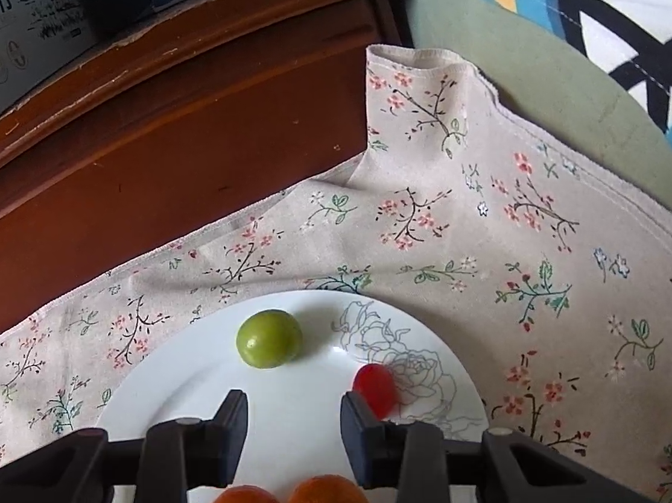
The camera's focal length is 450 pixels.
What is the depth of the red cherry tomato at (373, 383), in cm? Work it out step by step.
Real size: about 2.3 cm
Endpoints: (360, 368), (394, 407)
Size in pixels = sqrt((394 - 360)^2 + (407 - 368)^2) = 52 px
Distance from the camera = focal length * real size / size in pixels = 450 * 2.3 / 52 = 19.9 cm
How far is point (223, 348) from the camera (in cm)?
25.2
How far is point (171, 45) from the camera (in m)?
0.230
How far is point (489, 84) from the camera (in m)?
0.189
